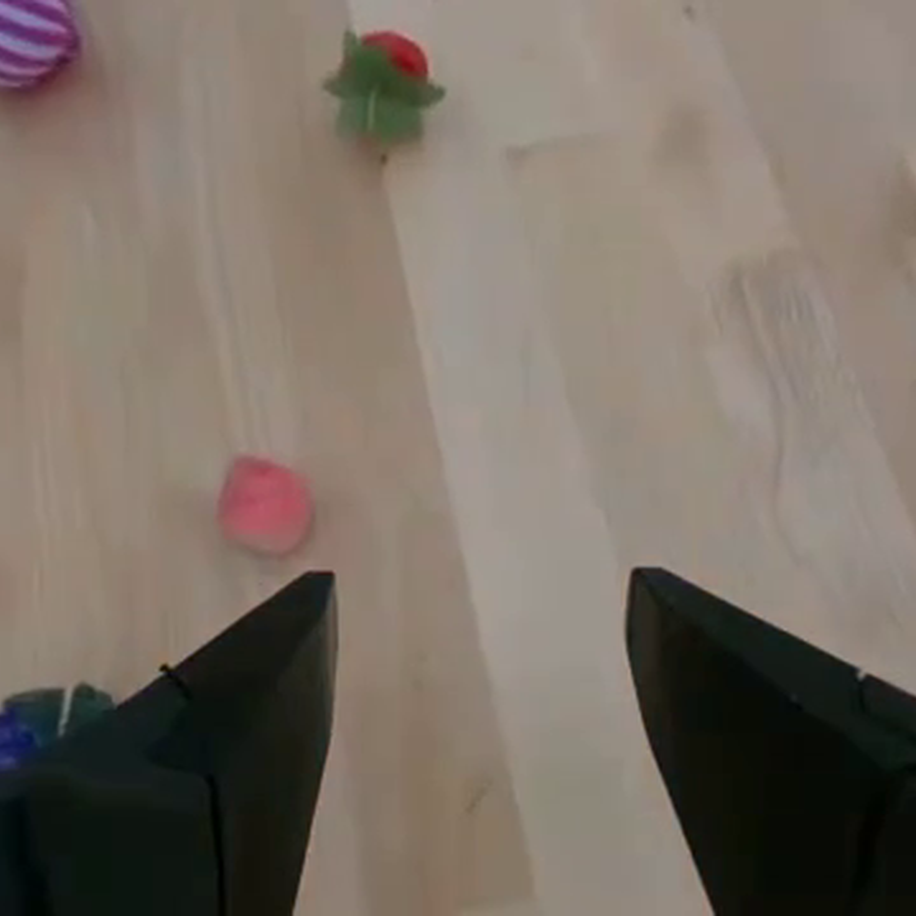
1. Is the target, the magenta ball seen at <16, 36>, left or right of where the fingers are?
The answer is left.
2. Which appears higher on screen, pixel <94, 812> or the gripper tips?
The gripper tips are higher in the image.
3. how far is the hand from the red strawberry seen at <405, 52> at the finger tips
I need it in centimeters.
I estimate 24.9 cm.
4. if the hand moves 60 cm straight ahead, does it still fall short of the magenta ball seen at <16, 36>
No
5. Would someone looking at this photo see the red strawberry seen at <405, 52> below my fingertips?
No.
